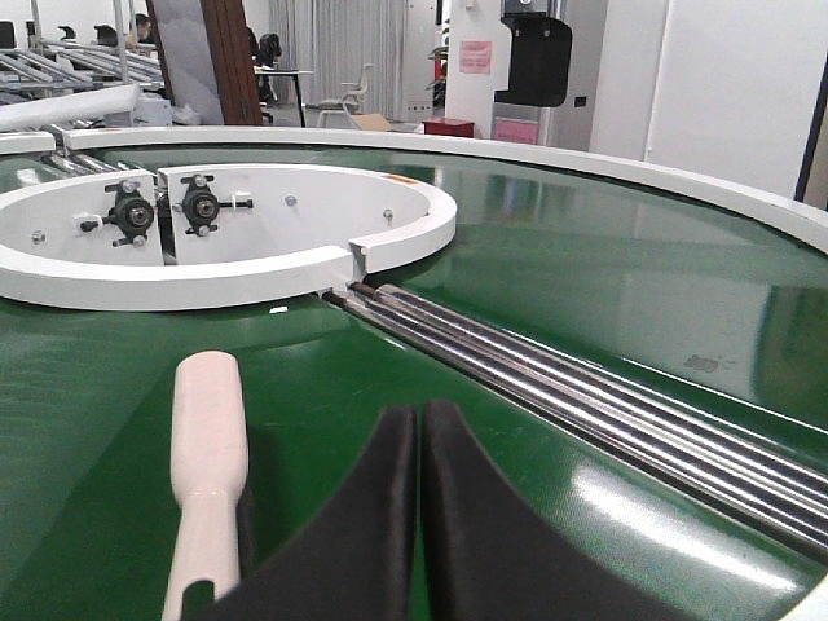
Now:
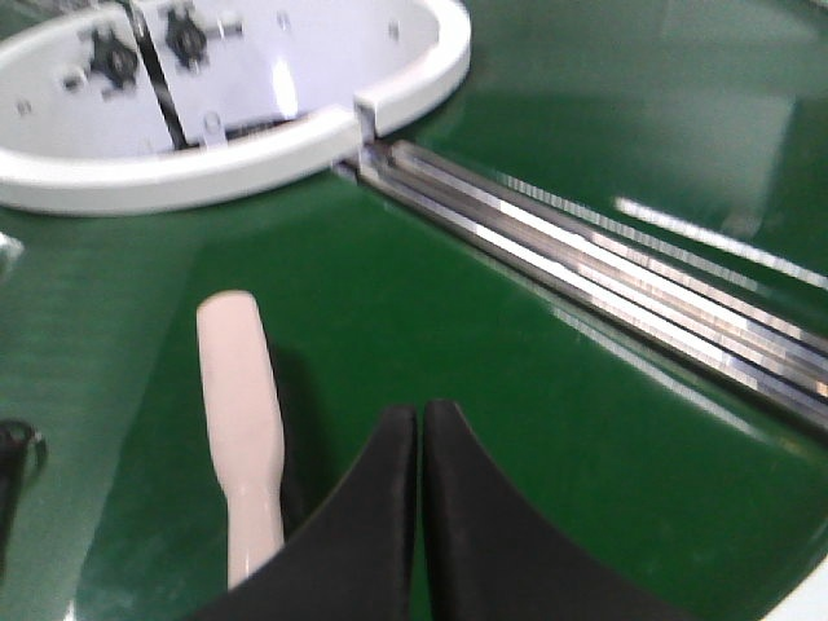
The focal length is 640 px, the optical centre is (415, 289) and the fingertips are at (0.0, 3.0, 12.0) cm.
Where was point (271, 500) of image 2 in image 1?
[229, 503]
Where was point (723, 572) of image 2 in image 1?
out of view
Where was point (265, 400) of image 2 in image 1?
[235, 430]
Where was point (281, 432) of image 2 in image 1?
[246, 463]
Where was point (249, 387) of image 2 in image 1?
[220, 417]
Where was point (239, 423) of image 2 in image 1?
[206, 443]
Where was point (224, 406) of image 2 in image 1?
[192, 430]
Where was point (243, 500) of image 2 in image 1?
[200, 501]
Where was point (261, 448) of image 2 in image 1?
[226, 463]
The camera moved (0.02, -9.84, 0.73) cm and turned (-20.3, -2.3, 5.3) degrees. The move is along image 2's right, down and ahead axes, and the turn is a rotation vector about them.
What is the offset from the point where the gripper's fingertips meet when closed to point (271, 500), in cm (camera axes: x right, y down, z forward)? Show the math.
In image 1: (229, 503)
Lens distortion: small
Corrected for the turn = (229, 503) rotated by (20.3, 2.3, -5.3) degrees = (275, 282)
Shift in y = 282 - 500 = -218 px
Pixels from centre = 282 - 289 = -7 px
Depth = (focal length * move down - pixels from centre * move ahead) / shift = (640 * (-9.84) - (-7) * 0.73) / (-218) = (-6297.6 - (-5.11)) / (-218) = -6292.49 / (-218) = 28.9 cm
Right of the camera = (x - centre x) * depth / focal length = (271 - 415) * 28.9 / 640 = -6.5 cm
Down from the camera = (y - centre y) * depth / focal length = (500 - 289) * 28.9 / 640 = 9.5 cm
Offset = (right, down, depth) - fingertips = (-6.5, 9.5, 28.9) - (0.0, 3.0, 12.0) = (-6.5, 6.5, 16.9) cm
Would closing now pinch that exact spot? no
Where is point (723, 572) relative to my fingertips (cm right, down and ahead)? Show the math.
In image 1: out of view, so can't triangulate
Depth by eye ~ 31.4 cm
Right of the camera ~ 14.9 cm
Down from the camera ~ 13.8 cm
Offset = (right, down, depth) - fingertips = (14.9, 13.8, 31.4) - (0.0, 3.0, 12.0) = (14.9, 10.8, 19.4) cm
Would closing now pinch that exact spot? no
